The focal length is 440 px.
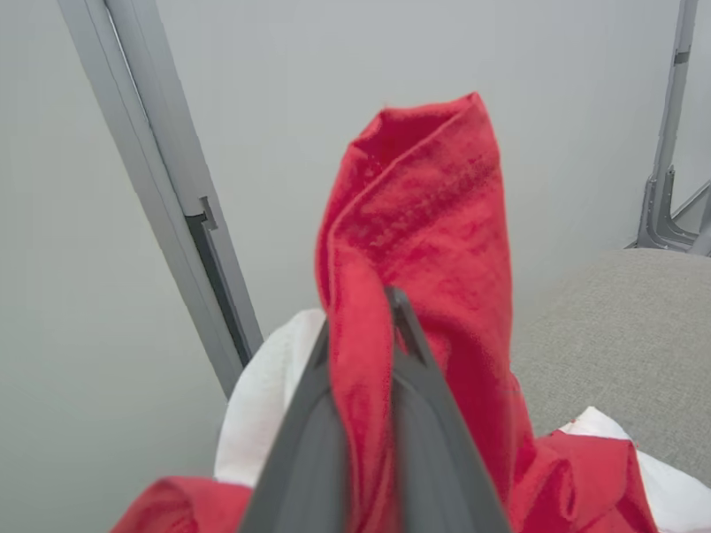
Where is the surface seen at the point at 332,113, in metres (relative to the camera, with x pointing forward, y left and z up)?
(0.478, 0.025, 0.166)

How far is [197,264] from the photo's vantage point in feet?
1.50

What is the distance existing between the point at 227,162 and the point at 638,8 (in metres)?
0.77

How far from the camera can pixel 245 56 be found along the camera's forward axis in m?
0.41

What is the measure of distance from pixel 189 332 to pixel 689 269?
521 millimetres

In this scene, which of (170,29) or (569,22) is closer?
(170,29)

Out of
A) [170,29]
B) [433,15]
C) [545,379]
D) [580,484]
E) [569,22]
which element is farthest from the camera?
[569,22]

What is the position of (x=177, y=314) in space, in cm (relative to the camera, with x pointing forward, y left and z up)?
(45.4, 18.2, -4.9)

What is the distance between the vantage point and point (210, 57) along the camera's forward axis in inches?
15.57

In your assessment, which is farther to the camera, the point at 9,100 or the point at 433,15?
the point at 433,15

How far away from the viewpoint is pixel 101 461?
45.4 cm

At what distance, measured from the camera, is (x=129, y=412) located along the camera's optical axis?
1.492 feet

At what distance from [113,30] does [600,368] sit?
0.47 m

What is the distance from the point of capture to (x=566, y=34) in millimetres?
646

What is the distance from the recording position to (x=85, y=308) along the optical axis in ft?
1.32

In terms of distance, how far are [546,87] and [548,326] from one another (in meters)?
0.45

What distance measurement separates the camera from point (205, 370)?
0.49m

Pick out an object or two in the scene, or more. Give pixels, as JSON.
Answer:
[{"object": "red cloth", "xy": [425, 197]}]
